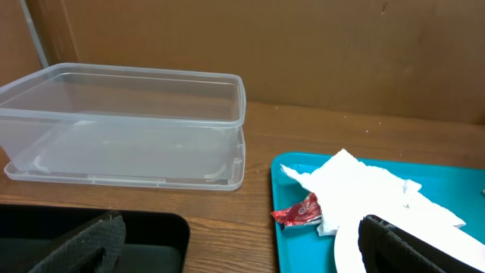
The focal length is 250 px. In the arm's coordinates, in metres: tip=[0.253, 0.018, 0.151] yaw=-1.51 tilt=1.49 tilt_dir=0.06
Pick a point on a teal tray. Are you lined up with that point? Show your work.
Teal tray: at (453, 185)
Spot straight below the gripper: below the image
Offset right in the image ≈ 0.349 m
Offset up in the image ≈ 0.232 m
Image right, in the arm's axes = (cos(yaw), sin(yaw)) = (cos(-1.51), sin(-1.51)) = (0.061, -0.998)
Image up, in the arm's axes = (-sin(yaw), cos(yaw)) = (0.998, 0.061)
Move = offset right * image right + offset up * image up = 0.349 * (0.061, -0.998) + 0.232 * (0.998, 0.061) = (0.253, -0.334) m
New position = tip + move = (0.253, 0.018) + (0.253, -0.334) = (0.506, -0.316) m
Length of the move = sqrt(0.253^2 + (-0.334)^2) = 0.419 m
Lined up (within 0.02 m)? 0.419 >= 0.02, so no
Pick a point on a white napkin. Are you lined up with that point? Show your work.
White napkin: at (354, 188)
Spot straight below the gripper: below the image
Offset right in the image ≈ 0.164 m
Offset up in the image ≈ 0.187 m
Image right, in the arm's axes = (cos(yaw), sin(yaw)) = (cos(-1.51), sin(-1.51)) = (0.061, -0.998)
Image up, in the arm's axes = (-sin(yaw), cos(yaw)) = (0.998, 0.061)
Move = offset right * image right + offset up * image up = 0.164 * (0.061, -0.998) + 0.187 * (0.998, 0.061) = (0.197, -0.152) m
New position = tip + move = (0.253, 0.018) + (0.197, -0.152) = (0.450, -0.134) m
Length of the move = sqrt(0.197^2 + (-0.152)^2) = 0.249 m
Lined up (within 0.02 m)? 0.249 >= 0.02, so no
